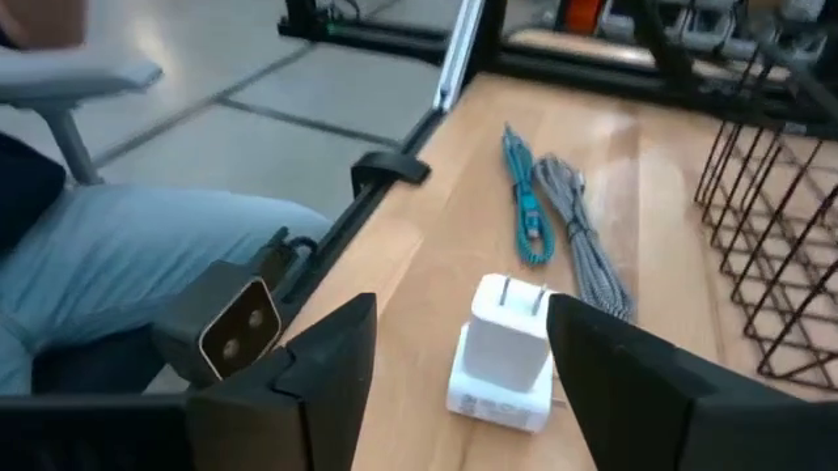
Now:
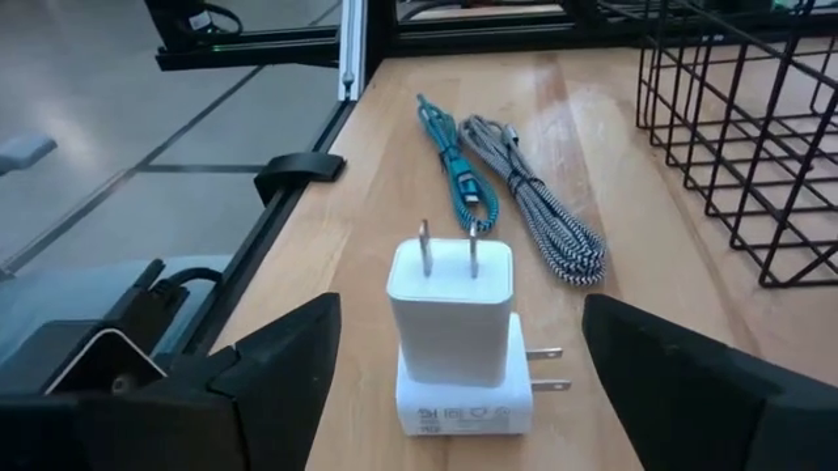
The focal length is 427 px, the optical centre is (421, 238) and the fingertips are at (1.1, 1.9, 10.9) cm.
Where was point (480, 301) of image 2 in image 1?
[534, 334]
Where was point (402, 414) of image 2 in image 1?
[450, 394]
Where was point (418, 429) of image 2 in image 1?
[457, 408]
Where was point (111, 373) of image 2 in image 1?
[251, 309]
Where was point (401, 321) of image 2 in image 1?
[471, 331]
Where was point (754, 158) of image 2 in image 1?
[786, 259]
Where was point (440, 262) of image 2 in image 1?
[513, 299]
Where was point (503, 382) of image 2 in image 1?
[531, 392]
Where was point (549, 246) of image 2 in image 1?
[588, 292]
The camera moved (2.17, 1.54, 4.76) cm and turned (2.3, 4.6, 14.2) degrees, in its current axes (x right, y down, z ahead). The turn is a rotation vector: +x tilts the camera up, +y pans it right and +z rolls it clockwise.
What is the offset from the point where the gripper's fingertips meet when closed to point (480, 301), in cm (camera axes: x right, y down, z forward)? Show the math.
Same point in image 1: (534, 334)
Lens distortion: small
Without the rotation = (534, 334) rotated by (-2.3, -4.6, -14.2) degrees = (521, 324)
Disparity in x = 521 - 480 = 41 px
Pixels from centre = 521 - 421 = 100 px
Depth = (focal length * move right - pixels from centre * move ahead) / disparity = (427 * 2.17 - 100 * 4.76) / 41 = (926.59 - 476) / 41 = 450.59 / 41 = 11.0 cm
Right of the camera = (x - centre x) * depth / focal length = (480 - 421) * 11.0 / 427 = 1.5 cm
Down from the camera = (y - centre y) * depth / focal length = (301 - 238) * 11.0 / 427 = 1.6 cm
From the fingertips = (right, down, depth) - fingertips = (1.5, 1.6, 11.0) - (1.1, 1.9, 10.9) = (0.4, -0.3, 0.1) cm
Would closing now pinch that exact spot? yes
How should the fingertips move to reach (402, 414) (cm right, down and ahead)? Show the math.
Same point in image 1: (450, 394)
Lens distortion: small
Without the rotation = (450, 394) rotated by (-2.3, -4.6, -14.2) degrees = (456, 405)
Disparity in x = 456 - 402 = 54 px
Pixels from centre = 456 - 421 = 35 px
Depth = (focal length * move right - pixels from centre * move ahead) / disparity = (427 * 2.17 - 35 * 4.76) / 54 = (926.59 - 166.6) / 54 = 759.99 / 54 = 14.1 cm
Right of the camera = (x - centre x) * depth / focal length = (402 - 421) * 14.1 / 427 = -0.6 cm
Down from the camera = (y - centre y) * depth / focal length = (414 - 238) * 14.1 / 427 = 5.8 cm
From the fingertips = (right, down, depth) - fingertips = (-0.6, 5.8, 14.1) - (1.1, 1.9, 10.9) = (-1.7, 3.9, 3.2) cm
Would closing now pinch that exact spot? no
